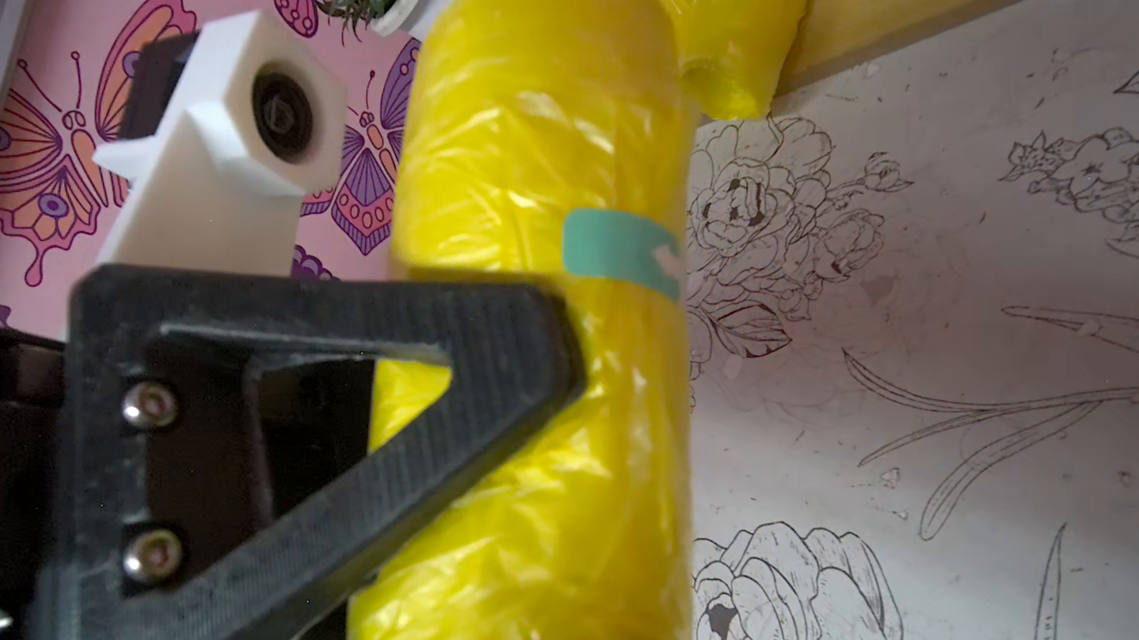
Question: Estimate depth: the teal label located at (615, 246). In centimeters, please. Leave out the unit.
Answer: 8.1

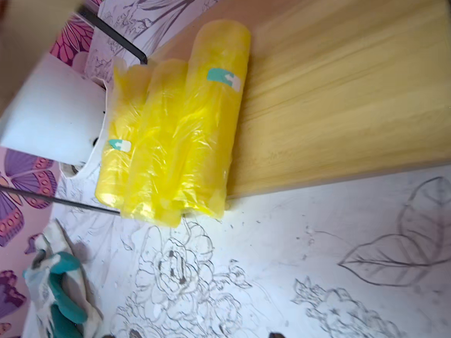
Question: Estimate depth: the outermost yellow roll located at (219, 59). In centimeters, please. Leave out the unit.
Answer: 19.5

